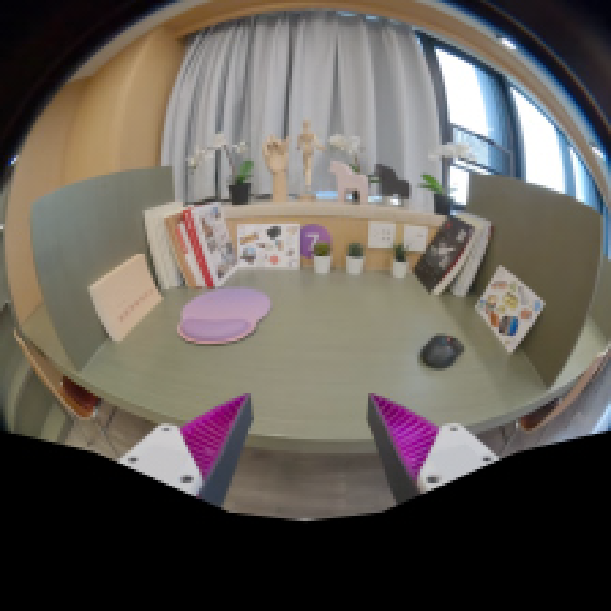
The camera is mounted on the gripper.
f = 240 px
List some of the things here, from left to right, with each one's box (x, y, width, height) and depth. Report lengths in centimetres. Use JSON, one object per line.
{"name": "beige notebook", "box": [90, 254, 71, 87], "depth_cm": 48.3}
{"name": "book", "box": [142, 202, 41, 87], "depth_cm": 61.3}
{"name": "book", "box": [164, 213, 41, 76], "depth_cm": 60.0}
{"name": "purple mouse pad", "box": [177, 286, 93, 58], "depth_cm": 53.4}
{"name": "book", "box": [183, 202, 54, 87], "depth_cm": 64.2}
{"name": "white orchid plant", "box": [185, 134, 69, 51], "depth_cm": 73.9}
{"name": "book", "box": [237, 224, 63, 46], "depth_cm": 76.9}
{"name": "wooden mannequin figure", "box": [262, 136, 27, 66], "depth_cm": 67.5}
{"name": "wooden mannequin figure", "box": [297, 120, 28, 79], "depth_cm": 74.8}
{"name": "small potted plant", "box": [314, 243, 16, 30], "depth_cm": 73.1}
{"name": "white orchid plant", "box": [327, 134, 39, 41], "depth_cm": 72.8}
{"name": "pink horse figurine", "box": [330, 161, 38, 41], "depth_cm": 73.2}
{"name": "small potted plant", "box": [346, 243, 20, 32], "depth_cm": 72.1}
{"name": "small potted plant", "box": [393, 243, 16, 35], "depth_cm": 71.2}
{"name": "book", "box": [415, 215, 60, 80], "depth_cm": 61.3}
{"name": "black computer mouse", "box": [420, 336, 44, 32], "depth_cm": 38.1}
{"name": "white orchid plant", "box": [420, 142, 55, 54], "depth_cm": 51.0}
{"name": "book", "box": [450, 213, 41, 84], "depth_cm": 60.2}

